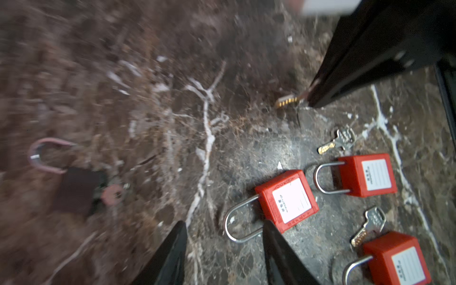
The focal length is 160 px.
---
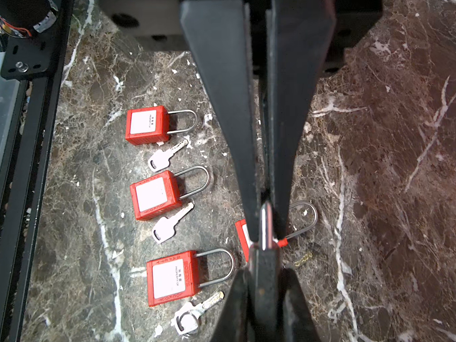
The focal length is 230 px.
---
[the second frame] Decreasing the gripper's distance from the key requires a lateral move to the left.
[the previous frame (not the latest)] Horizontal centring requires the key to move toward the left.
